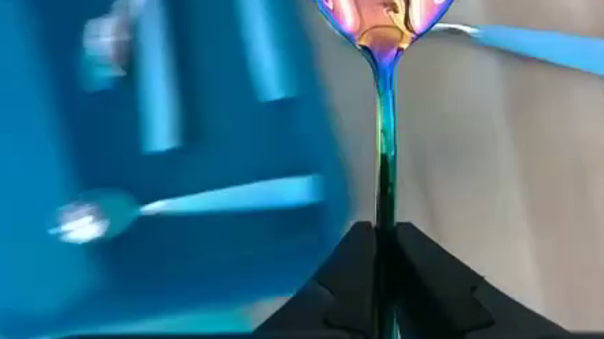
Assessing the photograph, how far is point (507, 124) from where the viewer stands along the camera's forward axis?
19.2 centimetres

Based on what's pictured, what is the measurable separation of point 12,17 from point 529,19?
287 mm

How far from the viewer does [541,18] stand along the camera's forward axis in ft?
0.600

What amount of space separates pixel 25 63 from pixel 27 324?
15.1 cm

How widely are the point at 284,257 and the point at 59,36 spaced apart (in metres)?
0.183

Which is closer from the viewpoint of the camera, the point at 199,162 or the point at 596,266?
the point at 596,266

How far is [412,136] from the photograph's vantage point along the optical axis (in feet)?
0.677

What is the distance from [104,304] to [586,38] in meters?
0.286

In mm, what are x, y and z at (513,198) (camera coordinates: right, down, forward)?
(97, 13, 194)

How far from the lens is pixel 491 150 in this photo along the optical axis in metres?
0.195

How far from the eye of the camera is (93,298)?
276 mm

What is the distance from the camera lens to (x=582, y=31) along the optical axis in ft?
0.584

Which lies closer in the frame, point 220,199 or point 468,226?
point 468,226

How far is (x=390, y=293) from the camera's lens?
0.092 m

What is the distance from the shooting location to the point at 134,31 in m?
0.247

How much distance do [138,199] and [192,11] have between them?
0.108 m

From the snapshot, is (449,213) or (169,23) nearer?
(449,213)

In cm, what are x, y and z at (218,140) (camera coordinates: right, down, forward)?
(-4.3, -1.5, 23.9)

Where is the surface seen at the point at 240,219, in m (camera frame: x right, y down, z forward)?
(-0.032, 0.027, 0.239)

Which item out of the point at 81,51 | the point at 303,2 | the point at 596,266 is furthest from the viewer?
the point at 81,51

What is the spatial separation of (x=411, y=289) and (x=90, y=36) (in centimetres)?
24.3

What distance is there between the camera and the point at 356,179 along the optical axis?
0.712 ft

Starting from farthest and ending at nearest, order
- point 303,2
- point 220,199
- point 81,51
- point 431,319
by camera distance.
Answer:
point 81,51
point 220,199
point 303,2
point 431,319
